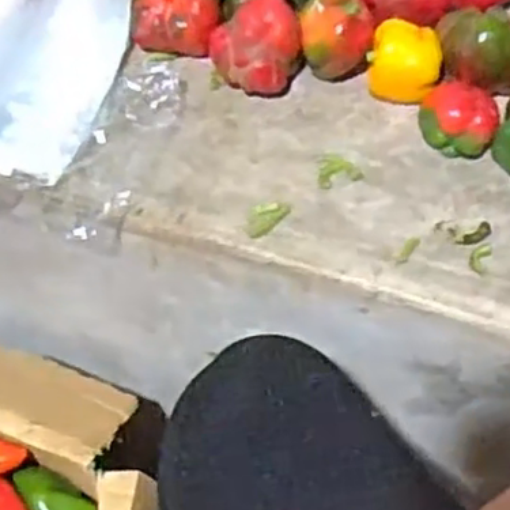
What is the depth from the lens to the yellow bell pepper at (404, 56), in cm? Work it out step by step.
Opposite edges: (401, 19), (401, 105)
True span parallel to the image plane: about 6.1 cm
Span in the image = 105 - 19 = 86 px
Focal length: about 860 px
Distance from the camera = focal length * true span / span in the image = 860 * 6.1 / 86 = 61.0 cm
